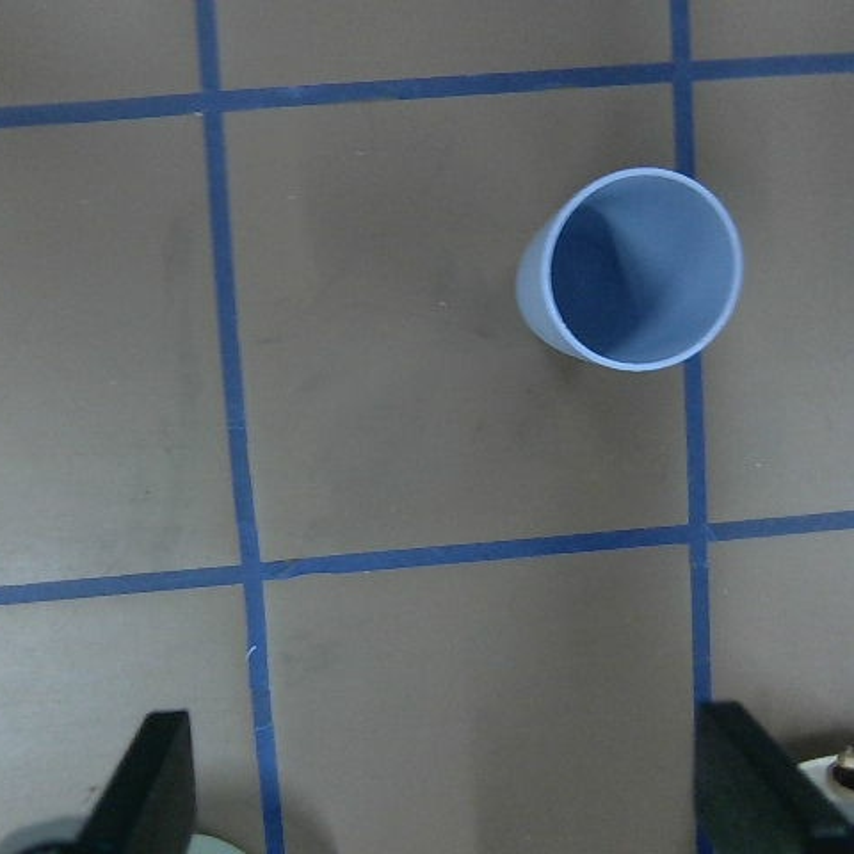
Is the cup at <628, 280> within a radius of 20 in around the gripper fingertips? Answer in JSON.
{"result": true}
